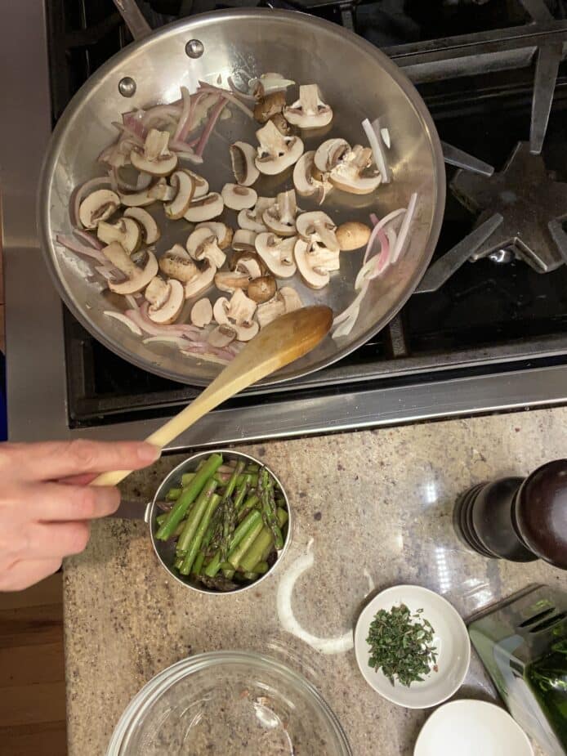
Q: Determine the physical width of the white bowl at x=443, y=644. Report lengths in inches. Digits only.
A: 3.6
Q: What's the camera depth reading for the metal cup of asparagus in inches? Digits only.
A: 24.5
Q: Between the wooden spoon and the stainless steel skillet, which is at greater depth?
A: stainless steel skillet
